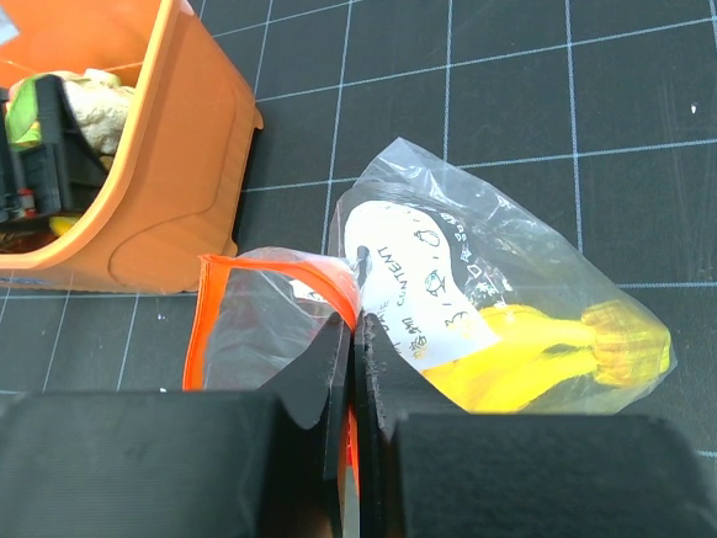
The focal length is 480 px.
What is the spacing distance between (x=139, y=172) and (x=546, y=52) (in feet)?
1.13

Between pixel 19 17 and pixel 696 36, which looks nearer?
pixel 696 36

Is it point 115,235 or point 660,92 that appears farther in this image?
point 660,92

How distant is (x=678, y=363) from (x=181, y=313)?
413mm

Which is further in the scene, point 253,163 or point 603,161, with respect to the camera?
point 253,163

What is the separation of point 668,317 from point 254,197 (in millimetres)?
366

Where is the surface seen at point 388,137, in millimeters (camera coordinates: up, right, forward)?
(122, 28, 446)

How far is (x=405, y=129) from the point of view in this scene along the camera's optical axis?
44.1 cm

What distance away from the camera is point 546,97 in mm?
400

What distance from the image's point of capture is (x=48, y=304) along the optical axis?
54.1 centimetres

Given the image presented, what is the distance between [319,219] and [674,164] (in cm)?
28.6

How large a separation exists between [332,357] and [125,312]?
0.45 metres

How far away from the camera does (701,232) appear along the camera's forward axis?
0.33m

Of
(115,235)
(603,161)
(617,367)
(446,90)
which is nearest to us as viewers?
(617,367)

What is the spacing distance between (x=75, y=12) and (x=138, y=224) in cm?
27.6

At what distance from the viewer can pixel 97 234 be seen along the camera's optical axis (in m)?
0.33

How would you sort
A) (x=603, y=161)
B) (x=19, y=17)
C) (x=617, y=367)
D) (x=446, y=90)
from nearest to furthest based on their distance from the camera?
(x=617, y=367) → (x=603, y=161) → (x=446, y=90) → (x=19, y=17)

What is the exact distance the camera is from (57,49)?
20.66 inches

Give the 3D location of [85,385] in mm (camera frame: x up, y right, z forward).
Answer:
(-118, -276, 486)

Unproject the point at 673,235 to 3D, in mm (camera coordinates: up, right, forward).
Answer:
(23, 221, 334)

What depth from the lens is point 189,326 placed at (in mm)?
461

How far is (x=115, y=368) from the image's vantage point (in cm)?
47.9

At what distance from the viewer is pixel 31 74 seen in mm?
555
